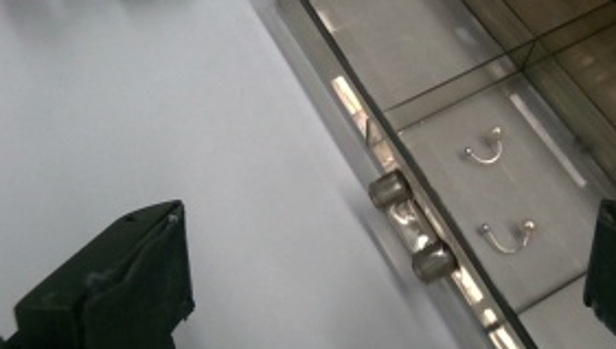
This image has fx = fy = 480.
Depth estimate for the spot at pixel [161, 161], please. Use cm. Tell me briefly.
From the lens, the spot at pixel [161, 161] is about 17 centimeters away.

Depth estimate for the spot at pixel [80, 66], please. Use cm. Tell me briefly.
From the lens, the spot at pixel [80, 66] is about 19 centimeters away.

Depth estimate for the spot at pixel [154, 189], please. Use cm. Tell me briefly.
From the lens, the spot at pixel [154, 189] is about 17 centimeters away.

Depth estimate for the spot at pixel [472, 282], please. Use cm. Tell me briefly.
From the lens, the spot at pixel [472, 282] is about 14 centimeters away.

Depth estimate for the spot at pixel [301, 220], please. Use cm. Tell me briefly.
From the lens, the spot at pixel [301, 220] is about 16 centimeters away.

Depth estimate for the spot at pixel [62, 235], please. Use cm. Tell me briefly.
From the lens, the spot at pixel [62, 235] is about 16 centimeters away.

